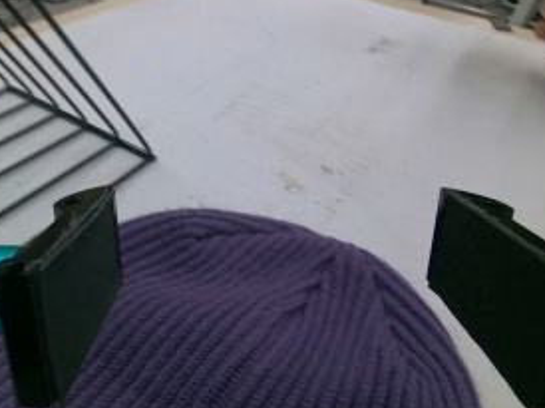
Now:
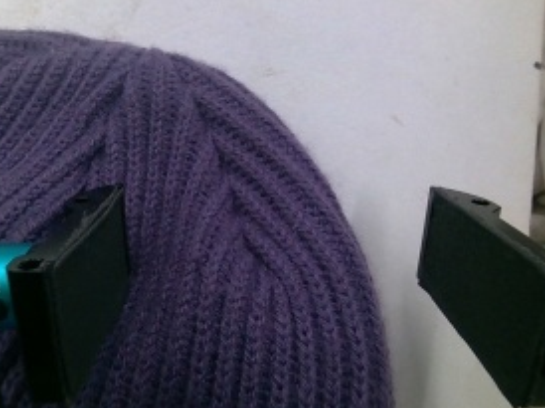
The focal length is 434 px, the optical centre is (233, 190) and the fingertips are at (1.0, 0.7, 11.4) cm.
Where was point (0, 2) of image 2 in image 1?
[253, 203]
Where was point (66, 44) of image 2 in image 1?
[302, 231]
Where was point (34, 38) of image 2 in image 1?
[285, 224]
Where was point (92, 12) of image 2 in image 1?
[302, 218]
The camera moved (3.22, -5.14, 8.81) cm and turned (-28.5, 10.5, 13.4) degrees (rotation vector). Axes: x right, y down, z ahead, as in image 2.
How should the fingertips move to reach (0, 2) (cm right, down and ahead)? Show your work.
Same point in image 1: (253, 203)
Lens distortion: small
Without the rotation = (253, 203) rotated by (28.5, -10.5, -13.4) degrees = (144, -24)
Parallax in x = 144 - 0 = 144 px
Pixels from centre = 144 - 233 = -89 px
Depth = (focal length · move right - pixels from centre · move ahead) / parallax = (434 · 3.22 - (-89) · 8.81) / 144 = (1397.48 - (-784.09)) / 144 = 2181.57 / 144 = 15.1 cm
Right of the camera = (x - centre x) · depth / focal length = (0 - 233) · 15.1 / 434 = -8.1 cm
Down from the camera = (y - centre y) · depth / focal length = (2 - 190) · 15.1 / 434 = -6.5 cm
Offset = (right, down, depth) - fingertips = (-8.1, -6.5, 15.1) - (1.0, 0.7, 11.4) = (-9.1, -7.2, 3.7) cm
Between the fingers? no
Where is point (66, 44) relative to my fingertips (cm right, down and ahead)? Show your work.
Same point in image 1: (302, 231)
Lens distortion: small
Without the rotation = (302, 231) rotated by (28.5, -10.5, -13.4) degrees = (205, -2)
Parallax in x = 205 - 66 = 139 px
Pixels from centre = 205 - 233 = -28 px
Depth = (focal length · move right - pixels from centre · move ahead) / parallax = (434 · 3.22 - (-28) · 8.81) / 139 = (1397.48 - (-246.68)) / 139 = 1644.16 / 139 = 11.8 cm
Right of the camera = (x - centre x) · depth / focal length = (66 - 233) · 11.8 / 434 = -4.5 cm
Down from the camera = (y - centre y) · depth / focal length = (44 - 190) · 11.8 / 434 = -4.0 cm
Offset = (right, down, depth) - fingertips = (-4.5, -4.0, 11.8) - (1.0, 0.7, 11.4) = (-5.5, -4.7, 0.4) cm
Between the fingers? no
